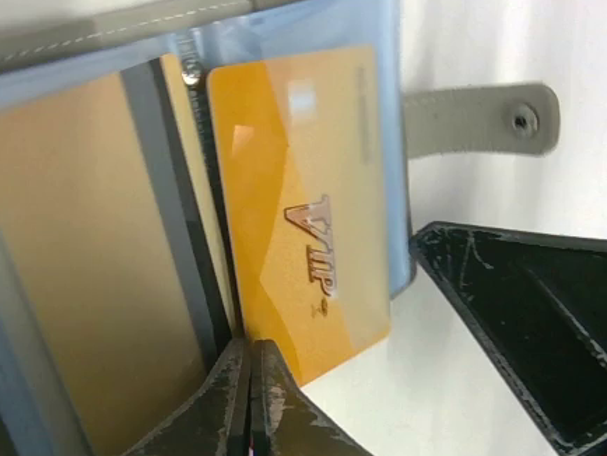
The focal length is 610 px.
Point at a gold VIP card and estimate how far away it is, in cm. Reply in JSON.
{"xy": [291, 101], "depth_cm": 14.5}
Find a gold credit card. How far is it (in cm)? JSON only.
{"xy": [73, 169], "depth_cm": 10.9}
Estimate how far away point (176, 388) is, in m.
0.14
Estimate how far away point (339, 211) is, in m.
0.16
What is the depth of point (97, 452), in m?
0.12
